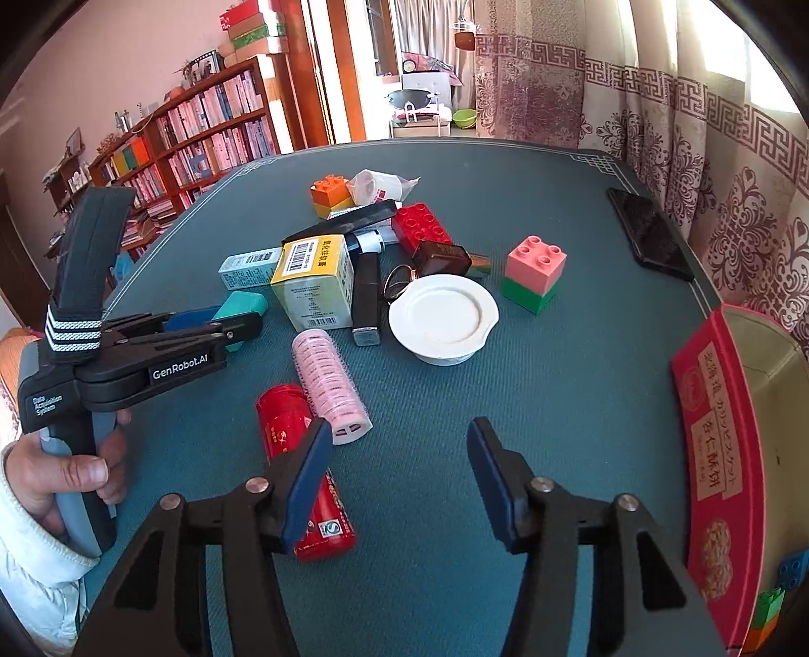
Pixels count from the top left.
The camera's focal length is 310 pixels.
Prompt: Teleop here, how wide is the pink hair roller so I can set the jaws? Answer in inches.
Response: 1.0 in

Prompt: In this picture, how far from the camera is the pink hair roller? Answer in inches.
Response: 6.3 in

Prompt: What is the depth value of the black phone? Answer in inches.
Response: 9.0 in

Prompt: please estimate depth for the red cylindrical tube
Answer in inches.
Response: 5.9 in

